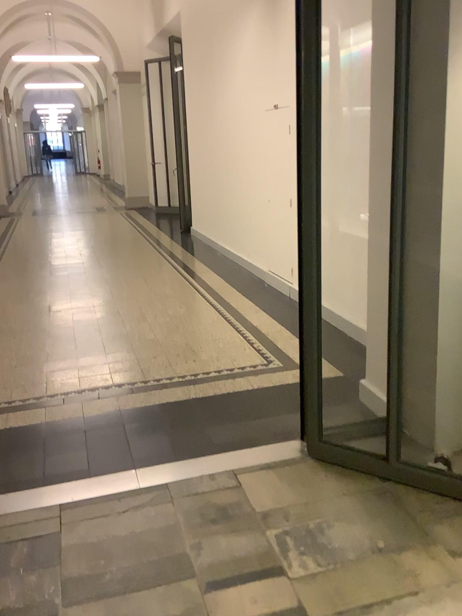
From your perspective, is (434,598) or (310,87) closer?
(434,598)

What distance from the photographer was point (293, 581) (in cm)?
213

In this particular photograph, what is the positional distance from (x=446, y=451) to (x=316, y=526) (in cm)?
69

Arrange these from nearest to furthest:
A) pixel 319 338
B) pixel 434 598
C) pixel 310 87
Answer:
pixel 434 598 < pixel 310 87 < pixel 319 338

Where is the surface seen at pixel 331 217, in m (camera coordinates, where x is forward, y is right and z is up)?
(4.55, 0.75, 0.68)

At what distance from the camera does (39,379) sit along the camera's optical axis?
13.1 ft

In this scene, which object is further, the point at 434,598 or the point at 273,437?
the point at 273,437

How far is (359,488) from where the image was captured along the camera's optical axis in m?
2.65

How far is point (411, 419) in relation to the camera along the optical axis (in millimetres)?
2832

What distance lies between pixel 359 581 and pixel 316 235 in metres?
1.43

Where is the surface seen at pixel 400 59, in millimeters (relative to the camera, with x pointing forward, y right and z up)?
(2250, 636, 937)

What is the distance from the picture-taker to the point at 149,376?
4.00 metres

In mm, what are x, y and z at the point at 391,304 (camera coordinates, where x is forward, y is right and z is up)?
(2512, 661, 15)

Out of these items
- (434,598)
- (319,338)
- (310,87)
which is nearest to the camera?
(434,598)

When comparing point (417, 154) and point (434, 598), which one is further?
point (417, 154)

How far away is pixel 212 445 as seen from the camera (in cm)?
305

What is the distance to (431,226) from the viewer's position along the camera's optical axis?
8.62 ft

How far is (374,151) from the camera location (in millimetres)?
2344

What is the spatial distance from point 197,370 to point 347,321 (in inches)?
48.9

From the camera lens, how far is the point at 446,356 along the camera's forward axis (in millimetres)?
2731

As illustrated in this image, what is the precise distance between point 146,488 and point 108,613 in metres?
0.71

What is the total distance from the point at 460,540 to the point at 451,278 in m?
1.07

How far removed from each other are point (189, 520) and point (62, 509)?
0.54m
